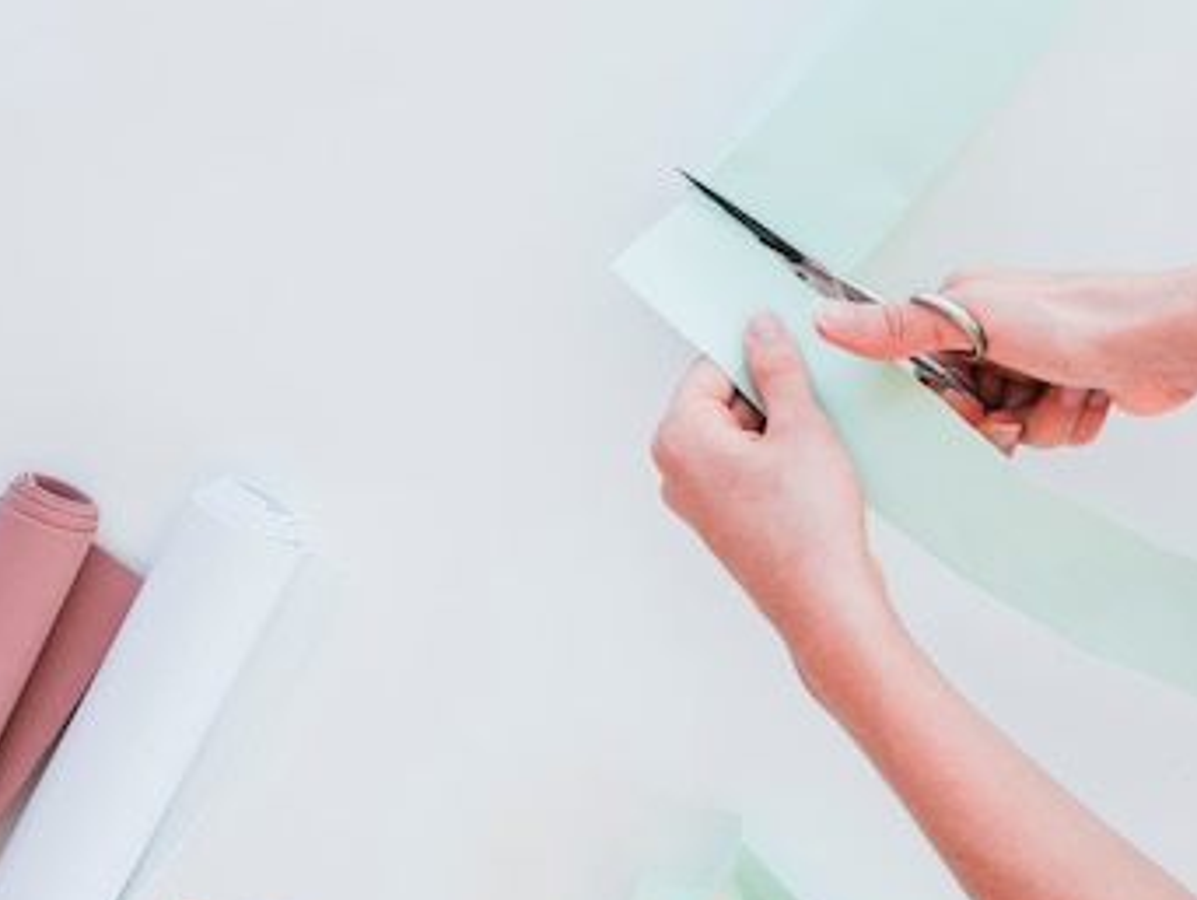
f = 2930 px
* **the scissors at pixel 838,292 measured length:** 0.139 meters.
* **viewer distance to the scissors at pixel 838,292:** 1.098 meters.
